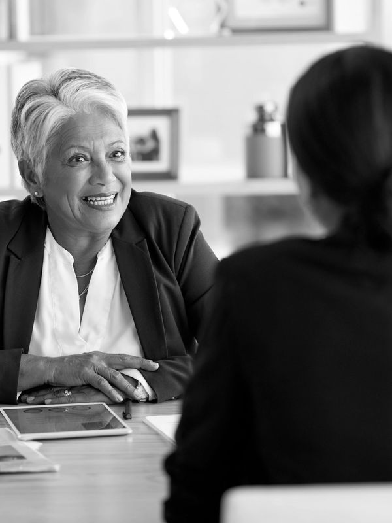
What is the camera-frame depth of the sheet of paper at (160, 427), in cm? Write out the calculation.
Opposite edges: (143, 421), (179, 421)
Actual size parallel to the image plane ≈ 5.1 cm
Size in pixels = 179 - 143 = 36 px
Focal length ≈ 1580 px
Depth = focal length · actual size / size in pixels = 1580 · 5.1 / 36 = 223.8 cm
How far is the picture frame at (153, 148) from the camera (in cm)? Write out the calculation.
Opposite edges: (153, 108), (153, 180)
Actual size parallel to the image plane ≈ 14.5 cm
Size in pixels = 180 - 108 = 72 px
Depth = focal length · actual size / size in pixels = 1580 · 14.5 / 72 = 318.2 cm
